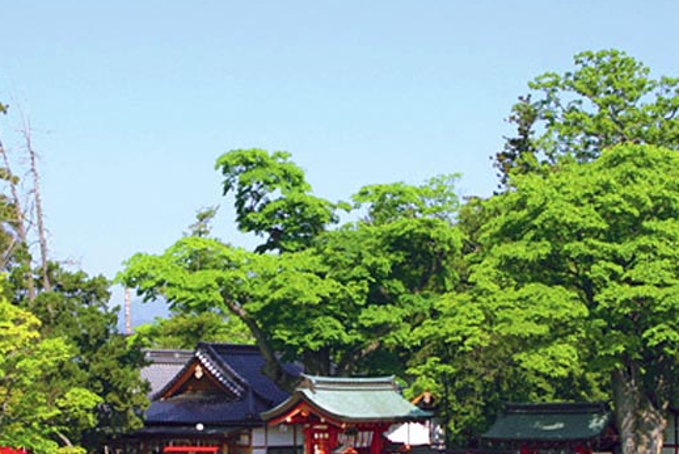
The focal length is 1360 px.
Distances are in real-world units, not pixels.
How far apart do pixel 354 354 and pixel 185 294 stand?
7.59 meters

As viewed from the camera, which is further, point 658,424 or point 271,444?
point 271,444

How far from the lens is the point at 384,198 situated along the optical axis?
53561 millimetres

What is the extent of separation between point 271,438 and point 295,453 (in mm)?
1231

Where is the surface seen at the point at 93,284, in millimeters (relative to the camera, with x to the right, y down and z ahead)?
(-8964, 2080, 49580)

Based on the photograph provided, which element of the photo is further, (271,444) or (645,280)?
(271,444)

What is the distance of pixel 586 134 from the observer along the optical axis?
176 feet

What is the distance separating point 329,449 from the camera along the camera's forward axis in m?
47.5

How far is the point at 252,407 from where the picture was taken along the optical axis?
2042 inches

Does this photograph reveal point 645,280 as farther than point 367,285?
No

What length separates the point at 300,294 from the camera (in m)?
49.4

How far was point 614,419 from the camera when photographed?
45500 millimetres

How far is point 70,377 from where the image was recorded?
46492 mm

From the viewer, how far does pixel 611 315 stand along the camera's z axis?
42080mm

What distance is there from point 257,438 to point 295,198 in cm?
937

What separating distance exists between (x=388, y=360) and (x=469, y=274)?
8.06m

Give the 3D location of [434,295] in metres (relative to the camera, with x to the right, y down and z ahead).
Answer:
(3.69, 2.68, 53.03)

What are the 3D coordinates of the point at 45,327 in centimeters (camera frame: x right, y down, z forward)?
(-1029, 351, 4748)

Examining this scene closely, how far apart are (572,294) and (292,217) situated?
14.8 meters

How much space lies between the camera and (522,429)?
46056 mm

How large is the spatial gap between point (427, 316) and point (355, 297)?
285cm
